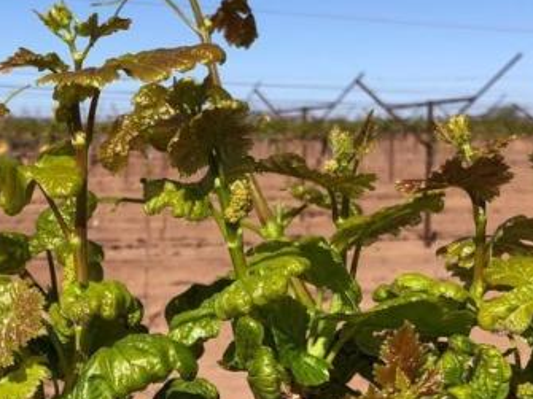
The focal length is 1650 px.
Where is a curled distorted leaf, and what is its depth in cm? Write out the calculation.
Location: (139, 67)
Edge pixels: (40, 83), (223, 51)
Apparent span = sqrt((223 - 40)^2 + (83 - 51)^2) = 186 px
Real span ≈ 8.1 cm
Depth = focal length * real span / apparent span = 1650 * 8.1 / 186 = 71.9 cm
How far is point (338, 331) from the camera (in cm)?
80.3
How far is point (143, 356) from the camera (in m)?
0.753
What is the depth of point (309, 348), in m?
0.800
